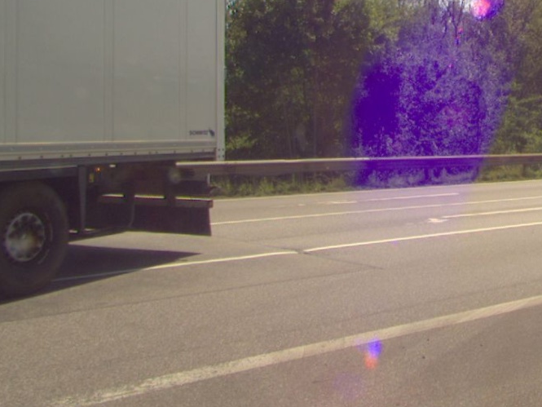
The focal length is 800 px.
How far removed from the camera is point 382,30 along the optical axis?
2445 centimetres

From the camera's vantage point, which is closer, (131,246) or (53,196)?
(53,196)

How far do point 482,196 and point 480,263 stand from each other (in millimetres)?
9458

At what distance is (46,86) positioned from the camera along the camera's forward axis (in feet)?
26.2

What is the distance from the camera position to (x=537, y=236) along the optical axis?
36.6ft

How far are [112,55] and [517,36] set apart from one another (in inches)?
1765

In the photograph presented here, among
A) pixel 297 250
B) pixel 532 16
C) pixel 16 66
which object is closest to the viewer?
pixel 16 66

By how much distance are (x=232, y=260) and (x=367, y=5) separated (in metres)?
16.5

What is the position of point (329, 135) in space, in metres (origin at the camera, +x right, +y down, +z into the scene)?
(1.96, -2.16, 26.72)

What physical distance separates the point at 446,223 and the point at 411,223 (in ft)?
1.86

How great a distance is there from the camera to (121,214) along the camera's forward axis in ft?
37.3

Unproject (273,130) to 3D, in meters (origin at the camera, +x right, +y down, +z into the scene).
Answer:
(0.12, -2.19, 25.18)

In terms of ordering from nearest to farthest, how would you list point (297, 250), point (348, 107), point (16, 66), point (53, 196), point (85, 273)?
point (16, 66), point (53, 196), point (85, 273), point (297, 250), point (348, 107)

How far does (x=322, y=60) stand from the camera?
23880 mm

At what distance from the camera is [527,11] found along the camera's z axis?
48659 mm

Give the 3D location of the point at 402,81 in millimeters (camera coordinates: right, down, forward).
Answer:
(4034, -3605, 24313)

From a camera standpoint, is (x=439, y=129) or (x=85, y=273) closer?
(x=85, y=273)

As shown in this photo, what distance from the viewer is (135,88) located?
8.97m

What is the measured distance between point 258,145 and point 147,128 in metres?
17.8

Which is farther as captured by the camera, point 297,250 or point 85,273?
point 297,250

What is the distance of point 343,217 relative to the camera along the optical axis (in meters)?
14.0

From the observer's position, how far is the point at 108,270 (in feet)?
30.3

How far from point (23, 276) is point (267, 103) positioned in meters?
16.2
